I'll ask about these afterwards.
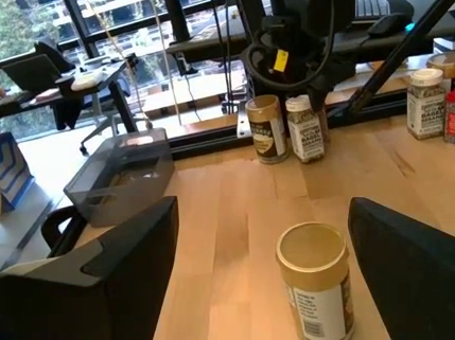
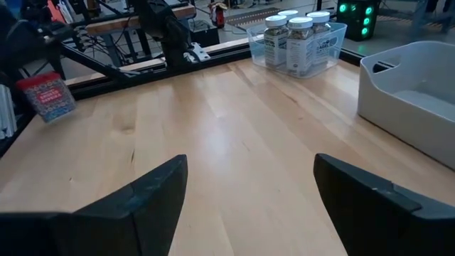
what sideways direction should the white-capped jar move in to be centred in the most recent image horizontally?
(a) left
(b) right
(a)
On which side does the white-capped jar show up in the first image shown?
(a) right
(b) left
(a)
